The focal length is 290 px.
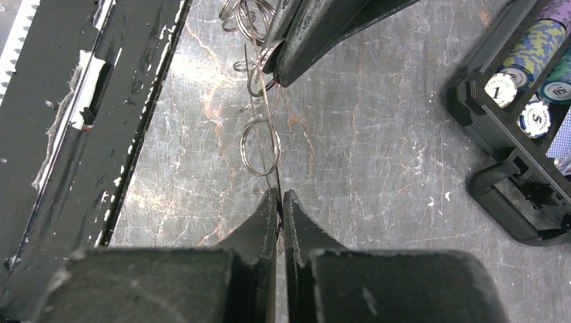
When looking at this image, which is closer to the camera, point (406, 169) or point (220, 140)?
point (220, 140)

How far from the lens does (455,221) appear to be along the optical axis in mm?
358

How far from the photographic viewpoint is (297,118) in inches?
12.41

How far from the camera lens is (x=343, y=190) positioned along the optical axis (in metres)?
0.33

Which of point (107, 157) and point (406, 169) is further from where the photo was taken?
point (406, 169)

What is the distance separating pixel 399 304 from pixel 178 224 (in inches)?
11.44

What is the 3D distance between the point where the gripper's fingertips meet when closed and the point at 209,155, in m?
0.17

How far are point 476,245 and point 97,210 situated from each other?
0.43m

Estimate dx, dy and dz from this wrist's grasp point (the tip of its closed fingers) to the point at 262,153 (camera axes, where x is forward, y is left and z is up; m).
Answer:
(0.159, 0.021, 0.027)

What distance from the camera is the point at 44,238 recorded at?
266 mm

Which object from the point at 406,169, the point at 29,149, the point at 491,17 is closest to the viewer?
the point at 29,149

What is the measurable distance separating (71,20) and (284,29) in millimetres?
275

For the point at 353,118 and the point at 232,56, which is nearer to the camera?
the point at 232,56

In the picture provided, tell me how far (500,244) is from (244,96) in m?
0.37

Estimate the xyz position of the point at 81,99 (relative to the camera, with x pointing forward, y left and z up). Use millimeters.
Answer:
(271, 191, 59)

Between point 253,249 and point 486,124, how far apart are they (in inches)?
13.00

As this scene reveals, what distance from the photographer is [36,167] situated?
26.2 cm

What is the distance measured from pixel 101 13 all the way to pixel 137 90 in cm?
7.7

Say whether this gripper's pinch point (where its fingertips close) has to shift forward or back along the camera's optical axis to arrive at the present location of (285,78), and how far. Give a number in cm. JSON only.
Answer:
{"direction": "back", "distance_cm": 4.6}

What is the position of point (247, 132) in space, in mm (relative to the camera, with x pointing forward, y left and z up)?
(303, 38, 31)

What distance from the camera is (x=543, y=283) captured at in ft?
1.27

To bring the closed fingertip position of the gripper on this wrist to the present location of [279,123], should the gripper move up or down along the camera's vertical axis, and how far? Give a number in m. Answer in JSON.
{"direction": "up", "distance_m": 0.058}

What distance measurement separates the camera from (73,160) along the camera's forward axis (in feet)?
0.89

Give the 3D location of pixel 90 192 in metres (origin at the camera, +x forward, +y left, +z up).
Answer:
(0.274, 0.184, -0.028)

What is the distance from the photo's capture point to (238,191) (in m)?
0.30

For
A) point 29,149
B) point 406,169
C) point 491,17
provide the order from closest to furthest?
point 29,149, point 406,169, point 491,17

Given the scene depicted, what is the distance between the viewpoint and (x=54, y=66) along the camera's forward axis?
264 mm
